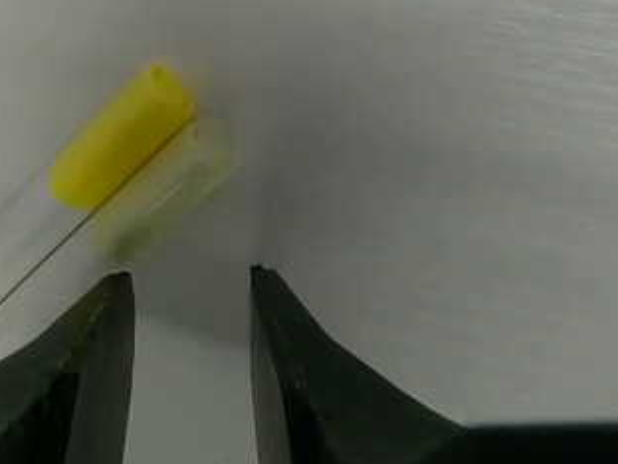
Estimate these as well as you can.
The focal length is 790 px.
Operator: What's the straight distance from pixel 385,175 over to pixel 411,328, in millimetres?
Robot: About 31 millimetres apart.
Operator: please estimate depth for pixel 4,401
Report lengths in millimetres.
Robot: It's 84 millimetres away.
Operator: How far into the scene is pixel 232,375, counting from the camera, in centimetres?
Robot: Close to 16.5 centimetres.
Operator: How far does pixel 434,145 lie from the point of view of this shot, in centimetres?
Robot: Its depth is about 14.1 centimetres.
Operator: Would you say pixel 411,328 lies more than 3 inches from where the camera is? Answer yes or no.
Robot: Yes
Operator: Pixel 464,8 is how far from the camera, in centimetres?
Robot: Close to 13.1 centimetres.
